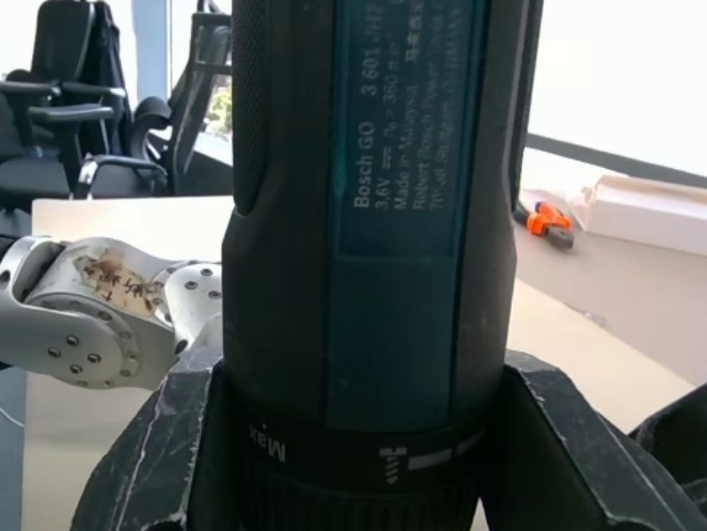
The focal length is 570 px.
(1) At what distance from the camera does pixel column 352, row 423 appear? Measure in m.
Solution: 0.068 metres
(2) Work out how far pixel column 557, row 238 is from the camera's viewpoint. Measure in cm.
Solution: 65.6 centimetres
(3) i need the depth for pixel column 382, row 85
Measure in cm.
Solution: 6.0 centimetres
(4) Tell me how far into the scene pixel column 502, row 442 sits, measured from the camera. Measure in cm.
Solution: 7.8 centimetres
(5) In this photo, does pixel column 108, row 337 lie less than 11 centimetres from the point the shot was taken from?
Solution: Nope
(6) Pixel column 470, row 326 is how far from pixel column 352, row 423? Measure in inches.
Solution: 0.7 inches
